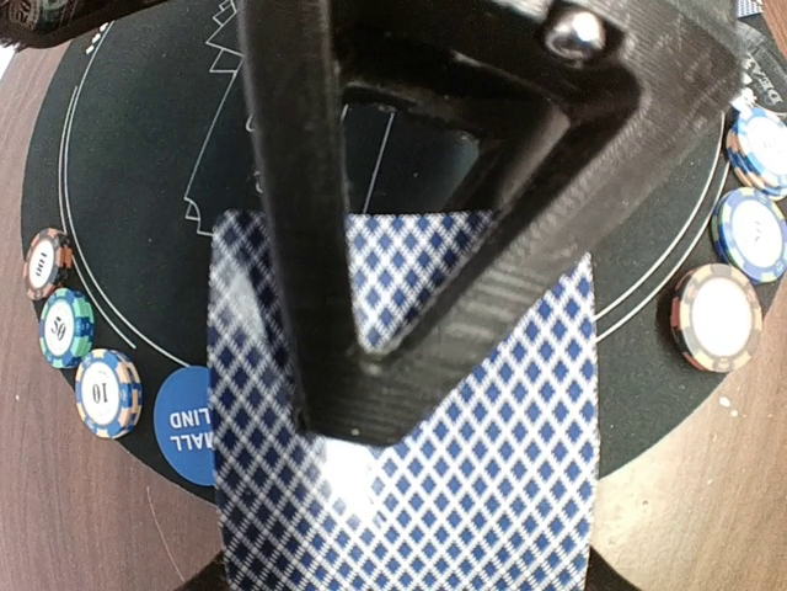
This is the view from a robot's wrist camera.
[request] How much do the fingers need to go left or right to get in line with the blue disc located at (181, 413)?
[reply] 3.6 inches left, approximately.
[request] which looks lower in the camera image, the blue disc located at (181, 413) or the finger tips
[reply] The finger tips are lower in the camera image.
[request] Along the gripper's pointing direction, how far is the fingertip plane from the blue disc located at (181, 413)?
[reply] Estimated 2.1 inches.
